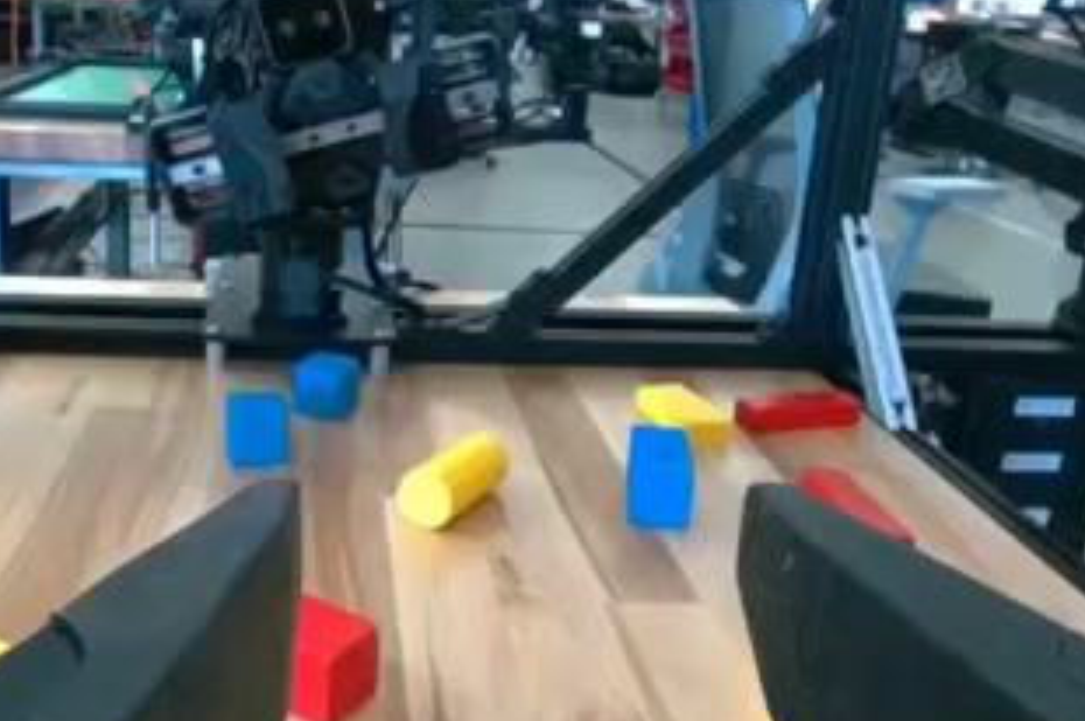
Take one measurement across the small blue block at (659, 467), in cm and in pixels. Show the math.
True size: about 5.1 cm
Edges: (659, 428), (659, 526)
Size in the image = 526 - 428 = 98 px
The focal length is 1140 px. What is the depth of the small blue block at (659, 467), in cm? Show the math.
Distance from the camera = focal length * true size / size in the image = 1140 * 5.1 / 98 = 59.3 cm
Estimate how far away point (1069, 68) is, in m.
0.801
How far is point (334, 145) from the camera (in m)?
0.618
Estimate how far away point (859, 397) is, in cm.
77.2
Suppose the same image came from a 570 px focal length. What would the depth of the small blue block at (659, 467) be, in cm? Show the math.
Distance from the camera = focal length * true size / size in the image = 570 * 5.1 / 98 = 29.7 cm
